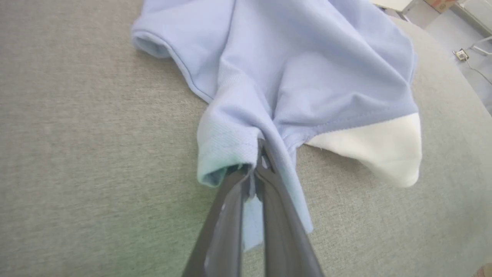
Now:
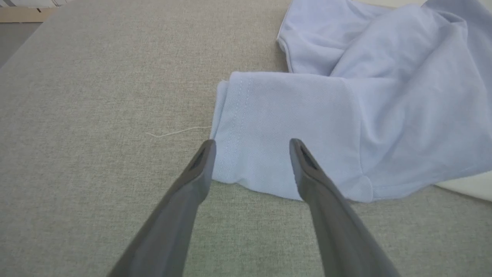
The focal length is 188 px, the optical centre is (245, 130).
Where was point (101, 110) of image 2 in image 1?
out of view
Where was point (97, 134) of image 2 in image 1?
out of view
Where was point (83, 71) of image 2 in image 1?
out of view
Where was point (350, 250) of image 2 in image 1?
on the gripper
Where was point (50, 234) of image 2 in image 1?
out of view
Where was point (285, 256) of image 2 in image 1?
out of view
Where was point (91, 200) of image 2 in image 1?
out of view
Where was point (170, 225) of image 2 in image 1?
on the gripper
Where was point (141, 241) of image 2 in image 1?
on the gripper
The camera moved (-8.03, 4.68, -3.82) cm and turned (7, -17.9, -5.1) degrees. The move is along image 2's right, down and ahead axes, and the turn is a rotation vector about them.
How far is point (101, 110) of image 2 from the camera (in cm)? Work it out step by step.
In image 1: out of view, so can't triangulate
Depth ≈ 17.0 cm
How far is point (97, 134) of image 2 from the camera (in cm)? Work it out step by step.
In image 1: out of view, so can't triangulate
Depth ≈ 15.8 cm
